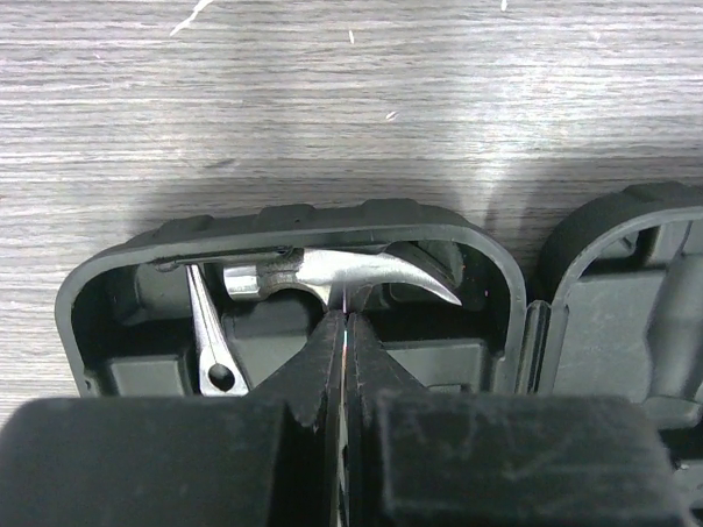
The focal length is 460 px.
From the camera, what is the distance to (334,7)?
12.7cm

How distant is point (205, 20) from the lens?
5.05 inches

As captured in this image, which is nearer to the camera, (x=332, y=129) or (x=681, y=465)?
(x=332, y=129)

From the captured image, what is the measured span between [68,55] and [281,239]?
0.276 feet

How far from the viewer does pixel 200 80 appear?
13.6cm

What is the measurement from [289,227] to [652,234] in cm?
11.8

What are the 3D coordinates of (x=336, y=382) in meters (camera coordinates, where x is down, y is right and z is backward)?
(0.024, -0.003, -0.090)

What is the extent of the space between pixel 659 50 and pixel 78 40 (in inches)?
6.63

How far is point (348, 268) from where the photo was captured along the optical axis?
13.6 cm

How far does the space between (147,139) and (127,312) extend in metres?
0.061

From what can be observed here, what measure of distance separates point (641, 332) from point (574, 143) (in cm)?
7.2

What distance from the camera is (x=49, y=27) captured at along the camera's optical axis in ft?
0.422

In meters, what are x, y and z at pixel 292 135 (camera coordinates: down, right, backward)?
(-0.040, -0.019, -0.143)

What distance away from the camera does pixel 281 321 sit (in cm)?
14.8

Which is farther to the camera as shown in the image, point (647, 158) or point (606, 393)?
point (606, 393)

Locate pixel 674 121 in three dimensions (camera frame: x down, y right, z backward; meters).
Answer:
(-0.044, 0.100, -0.142)

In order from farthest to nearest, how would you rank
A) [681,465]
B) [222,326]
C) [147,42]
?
[681,465] > [222,326] > [147,42]

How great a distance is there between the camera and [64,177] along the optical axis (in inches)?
5.88

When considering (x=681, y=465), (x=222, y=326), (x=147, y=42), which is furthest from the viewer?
(x=681, y=465)

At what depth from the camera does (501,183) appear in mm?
151

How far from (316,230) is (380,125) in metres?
0.042

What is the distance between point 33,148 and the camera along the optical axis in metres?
0.145

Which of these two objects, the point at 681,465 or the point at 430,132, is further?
the point at 681,465
